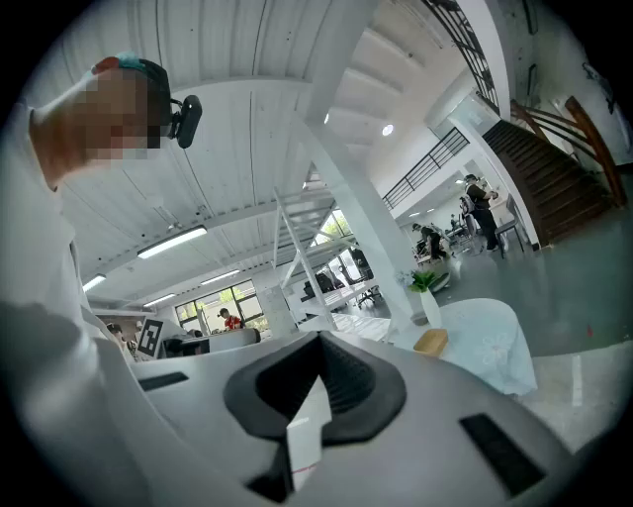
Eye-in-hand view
### What's the distance between the spot at pixel (414, 267) and the spot at pixel (432, 175)?
A) 8.6 feet B) 18.2 feet C) 38.4 feet D) 4.1 feet
B)

### Need depth of the spot at pixel (432, 175) from the camera.
A) 13.7 feet B) 7.8 feet
A)

### Which one's further back, the spot at pixel (408, 190) or the spot at pixel (201, 274)?
A) the spot at pixel (408, 190) B) the spot at pixel (201, 274)
A)

### I'd like the distance from the camera to the spot at pixel (263, 189).
A) 2.3 feet B) 1.3 feet C) 4.1 feet D) 7.1 feet
D)

### Give me the direct distance from the spot at pixel (263, 189) to the spot at pixel (442, 224).
A) 38.6 feet B) 19.7 feet C) 10.0 feet
B)

